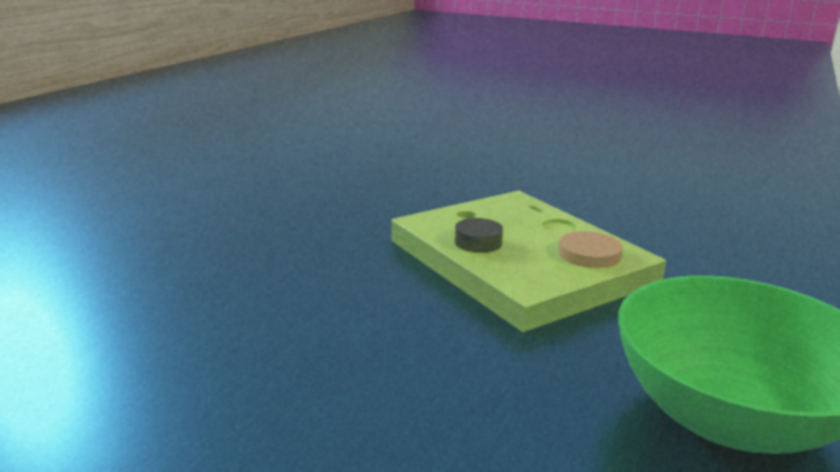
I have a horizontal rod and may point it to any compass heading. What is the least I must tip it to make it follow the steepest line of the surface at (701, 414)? 66°
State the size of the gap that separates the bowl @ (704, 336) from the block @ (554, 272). 7.1 cm
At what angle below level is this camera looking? 24°
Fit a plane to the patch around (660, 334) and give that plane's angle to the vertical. 34°
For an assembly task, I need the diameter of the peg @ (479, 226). 4.1 cm
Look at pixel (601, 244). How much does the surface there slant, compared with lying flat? 0°
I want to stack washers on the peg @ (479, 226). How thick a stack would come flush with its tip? 1.5 cm
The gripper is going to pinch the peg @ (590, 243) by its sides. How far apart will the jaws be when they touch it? 5.1 cm
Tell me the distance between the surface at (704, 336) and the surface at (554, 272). 12.5 cm
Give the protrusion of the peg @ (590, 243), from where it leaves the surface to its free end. 1.0 cm
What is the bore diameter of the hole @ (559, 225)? 3.1 cm
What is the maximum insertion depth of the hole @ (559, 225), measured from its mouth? 0.4 cm
